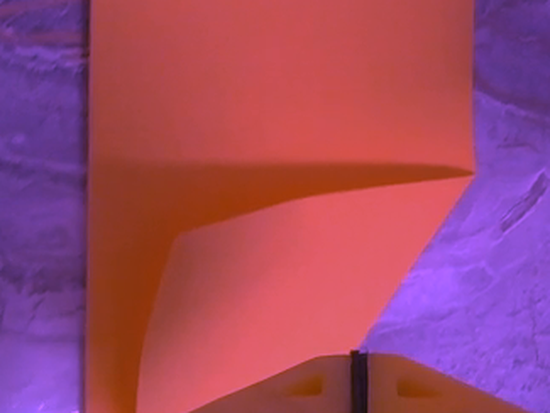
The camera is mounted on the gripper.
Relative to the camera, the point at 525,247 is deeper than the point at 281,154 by 0.05 m.
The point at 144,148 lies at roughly 0.12 m from the camera.
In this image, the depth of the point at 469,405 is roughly 0.08 m.
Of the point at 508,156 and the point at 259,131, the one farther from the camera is the point at 508,156.
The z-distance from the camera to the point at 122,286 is 0.12 m.
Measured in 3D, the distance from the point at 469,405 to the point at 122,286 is 0.07 m.
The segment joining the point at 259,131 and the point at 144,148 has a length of 0.02 m.
